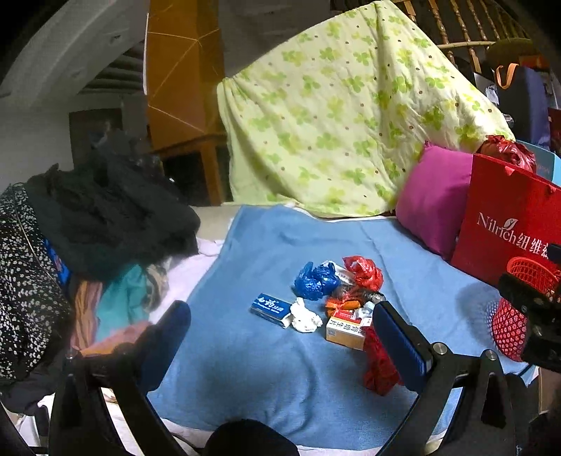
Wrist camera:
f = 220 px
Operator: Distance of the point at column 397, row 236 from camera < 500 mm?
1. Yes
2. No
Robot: 2. No
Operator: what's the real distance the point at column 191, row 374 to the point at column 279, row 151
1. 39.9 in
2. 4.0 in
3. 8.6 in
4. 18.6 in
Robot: 1. 39.9 in
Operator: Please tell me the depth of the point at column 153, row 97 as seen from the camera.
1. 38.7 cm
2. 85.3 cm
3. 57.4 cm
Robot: 2. 85.3 cm
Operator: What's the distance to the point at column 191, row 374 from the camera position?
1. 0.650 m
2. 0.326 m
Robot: 2. 0.326 m
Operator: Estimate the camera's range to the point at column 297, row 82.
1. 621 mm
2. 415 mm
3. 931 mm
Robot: 3. 931 mm
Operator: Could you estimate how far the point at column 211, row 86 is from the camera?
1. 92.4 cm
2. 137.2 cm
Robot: 1. 92.4 cm
